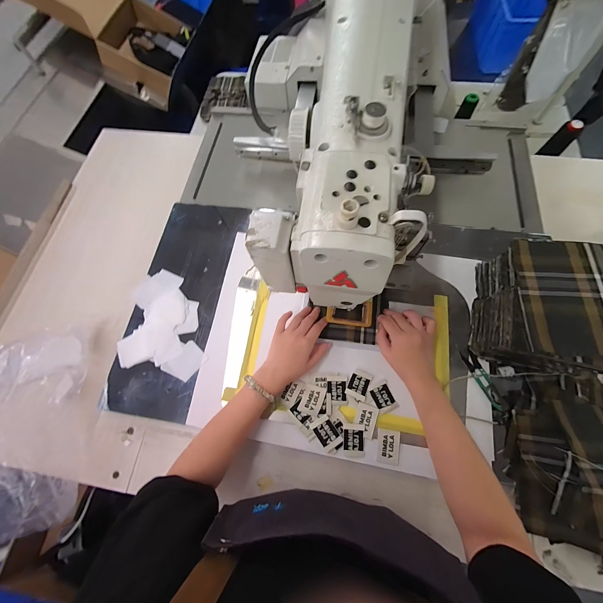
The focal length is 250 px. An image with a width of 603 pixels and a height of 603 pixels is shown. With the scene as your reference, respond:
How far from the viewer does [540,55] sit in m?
0.633

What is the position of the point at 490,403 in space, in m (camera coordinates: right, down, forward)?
(0.313, 0.168, 0.420)

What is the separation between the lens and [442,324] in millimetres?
464

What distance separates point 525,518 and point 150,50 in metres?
1.808

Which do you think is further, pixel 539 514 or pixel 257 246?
pixel 539 514

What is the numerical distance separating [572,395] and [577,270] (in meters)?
0.204

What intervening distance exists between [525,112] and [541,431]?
86.6 centimetres

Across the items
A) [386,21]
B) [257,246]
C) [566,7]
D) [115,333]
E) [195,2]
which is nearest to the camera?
[257,246]

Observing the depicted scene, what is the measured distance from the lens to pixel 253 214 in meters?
0.274

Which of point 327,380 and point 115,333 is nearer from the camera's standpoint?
point 327,380

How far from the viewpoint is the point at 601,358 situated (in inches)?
13.00

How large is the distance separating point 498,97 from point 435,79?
1.065 ft

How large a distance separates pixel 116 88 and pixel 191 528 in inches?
58.63

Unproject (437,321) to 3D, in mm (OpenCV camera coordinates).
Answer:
(251, 36, 467)

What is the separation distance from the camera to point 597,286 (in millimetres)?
355

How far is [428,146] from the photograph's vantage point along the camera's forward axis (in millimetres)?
534

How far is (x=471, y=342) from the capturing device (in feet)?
1.460

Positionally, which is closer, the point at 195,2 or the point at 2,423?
the point at 2,423

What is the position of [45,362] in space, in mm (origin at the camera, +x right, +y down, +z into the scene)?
(-447, 107, 444)

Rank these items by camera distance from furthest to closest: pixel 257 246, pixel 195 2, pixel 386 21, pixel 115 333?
pixel 195 2 → pixel 115 333 → pixel 386 21 → pixel 257 246

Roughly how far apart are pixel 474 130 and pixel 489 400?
635 millimetres

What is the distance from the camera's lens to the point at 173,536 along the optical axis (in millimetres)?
302

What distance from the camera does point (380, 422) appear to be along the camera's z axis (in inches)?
16.49
